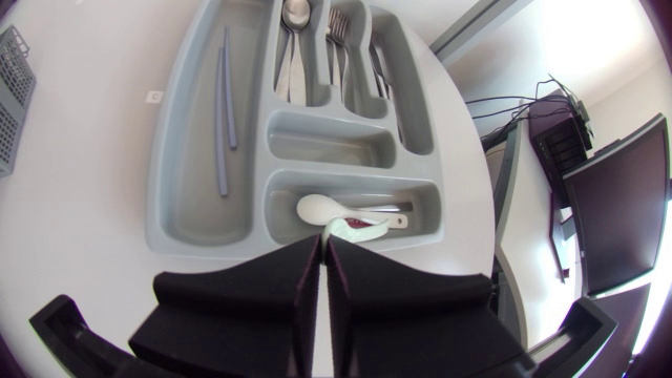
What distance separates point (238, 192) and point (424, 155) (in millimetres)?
196

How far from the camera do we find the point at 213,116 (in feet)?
0.695

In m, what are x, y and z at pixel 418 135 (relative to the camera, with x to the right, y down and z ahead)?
(0.112, -0.050, 0.273)

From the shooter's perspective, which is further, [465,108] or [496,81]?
[496,81]

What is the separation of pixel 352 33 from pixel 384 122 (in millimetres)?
172

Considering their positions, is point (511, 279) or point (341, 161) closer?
point (341, 161)

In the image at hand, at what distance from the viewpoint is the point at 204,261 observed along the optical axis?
0.173m

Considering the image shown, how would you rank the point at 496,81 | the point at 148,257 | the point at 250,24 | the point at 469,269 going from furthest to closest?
the point at 496,81 → the point at 469,269 → the point at 250,24 → the point at 148,257

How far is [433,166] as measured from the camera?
252 mm

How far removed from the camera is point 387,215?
250 mm

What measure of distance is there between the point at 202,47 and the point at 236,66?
5.0 cm

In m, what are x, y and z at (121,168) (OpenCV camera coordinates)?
(-0.190, -0.008, 0.160)

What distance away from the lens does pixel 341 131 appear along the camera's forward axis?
0.226m

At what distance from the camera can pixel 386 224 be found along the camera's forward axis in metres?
0.234

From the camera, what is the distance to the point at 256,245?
16.5cm

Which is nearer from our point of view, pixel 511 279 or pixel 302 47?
pixel 302 47

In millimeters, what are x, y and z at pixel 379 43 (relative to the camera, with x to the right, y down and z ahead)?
(88, -220, 344)

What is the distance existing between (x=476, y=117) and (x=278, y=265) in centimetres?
105.0

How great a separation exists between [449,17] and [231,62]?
0.683 meters

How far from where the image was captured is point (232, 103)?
22.3 cm

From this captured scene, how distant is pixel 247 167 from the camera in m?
0.189

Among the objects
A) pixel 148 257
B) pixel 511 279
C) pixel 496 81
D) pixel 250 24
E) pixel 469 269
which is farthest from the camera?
pixel 496 81

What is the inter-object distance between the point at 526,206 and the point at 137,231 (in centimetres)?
73.4
